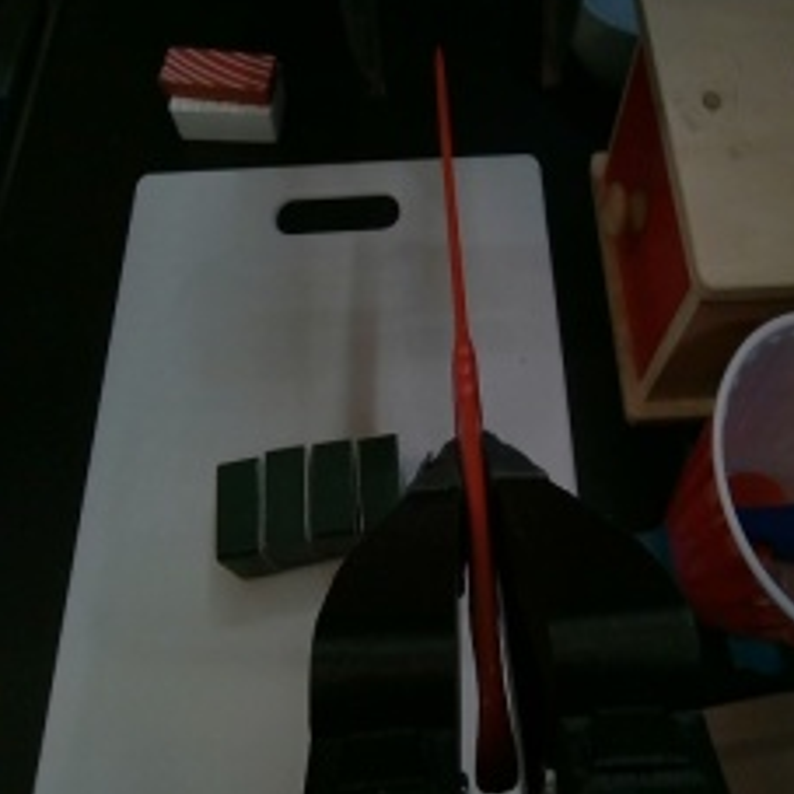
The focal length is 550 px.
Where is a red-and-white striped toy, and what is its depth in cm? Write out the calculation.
Location: (218, 85)
Edges: (166, 94), (274, 94)
Size in the image = 274 - 166 = 108 px
Real size ≈ 7.8 cm
Distance = focal length * real size / size in the image = 550 * 7.8 / 108 = 39.7 cm
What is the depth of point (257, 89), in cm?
36.9
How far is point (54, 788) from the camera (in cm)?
26.1
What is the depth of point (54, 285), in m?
0.353
